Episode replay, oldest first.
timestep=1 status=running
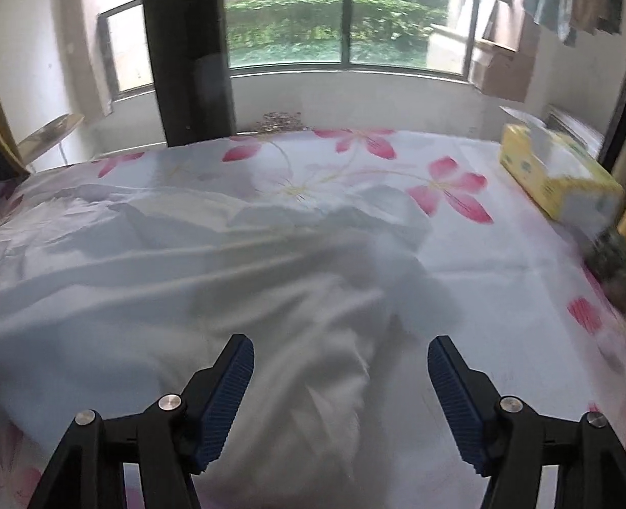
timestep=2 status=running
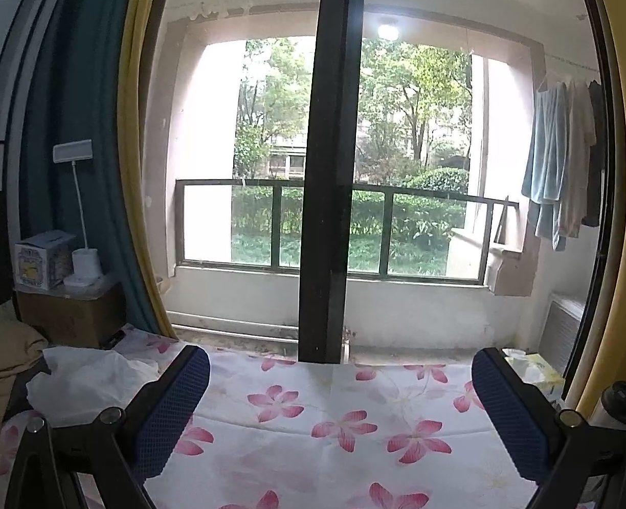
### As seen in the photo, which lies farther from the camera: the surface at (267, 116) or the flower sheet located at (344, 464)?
The surface at (267, 116)

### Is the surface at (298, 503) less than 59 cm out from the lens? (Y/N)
Y

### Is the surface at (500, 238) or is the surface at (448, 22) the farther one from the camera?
The surface at (500, 238)

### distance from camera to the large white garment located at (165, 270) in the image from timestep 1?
~20.2 cm

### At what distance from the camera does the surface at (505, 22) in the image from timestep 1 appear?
~119.6 cm

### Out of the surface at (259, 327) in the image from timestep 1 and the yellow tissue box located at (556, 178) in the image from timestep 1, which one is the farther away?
The yellow tissue box located at (556, 178) in the image from timestep 1

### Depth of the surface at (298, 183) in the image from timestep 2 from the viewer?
~205.8 cm

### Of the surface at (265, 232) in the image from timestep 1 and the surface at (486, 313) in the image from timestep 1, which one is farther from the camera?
The surface at (265, 232) in the image from timestep 1

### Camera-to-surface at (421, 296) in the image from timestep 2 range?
~201.2 cm

